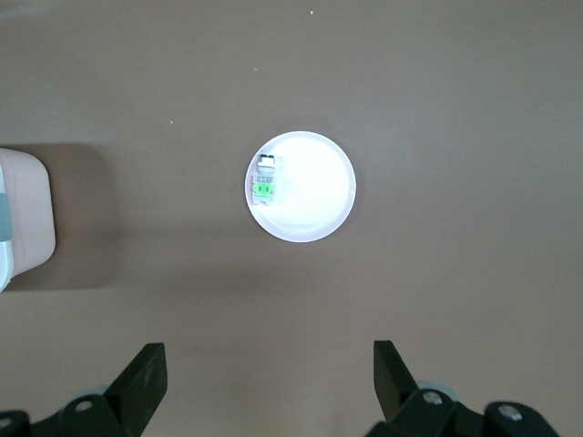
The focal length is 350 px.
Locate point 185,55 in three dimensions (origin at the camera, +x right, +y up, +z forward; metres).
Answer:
(-0.180, 0.274, 0.581)

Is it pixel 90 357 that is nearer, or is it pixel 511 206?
pixel 511 206

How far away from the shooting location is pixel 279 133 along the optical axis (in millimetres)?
594

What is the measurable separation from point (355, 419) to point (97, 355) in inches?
19.37

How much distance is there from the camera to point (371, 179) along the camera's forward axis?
1.968ft

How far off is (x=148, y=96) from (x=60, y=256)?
1.061 feet

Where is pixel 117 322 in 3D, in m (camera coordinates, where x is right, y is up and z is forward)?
(-0.320, -0.187, 0.635)

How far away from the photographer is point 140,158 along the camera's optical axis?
0.601 m

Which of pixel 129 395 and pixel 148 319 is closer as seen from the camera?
pixel 129 395

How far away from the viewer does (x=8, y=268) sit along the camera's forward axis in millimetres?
480

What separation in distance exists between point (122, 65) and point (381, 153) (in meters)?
0.458

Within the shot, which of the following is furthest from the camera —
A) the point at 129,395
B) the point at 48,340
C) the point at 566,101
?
the point at 48,340

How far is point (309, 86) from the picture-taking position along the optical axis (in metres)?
0.584

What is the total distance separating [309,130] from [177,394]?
0.536m

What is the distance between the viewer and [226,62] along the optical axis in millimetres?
582

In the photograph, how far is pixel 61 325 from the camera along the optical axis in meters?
0.637

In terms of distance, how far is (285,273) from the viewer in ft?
2.036

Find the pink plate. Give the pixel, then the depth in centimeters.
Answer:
(319, 181), 59.6 centimeters

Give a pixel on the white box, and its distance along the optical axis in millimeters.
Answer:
[23, 208], 516 millimeters
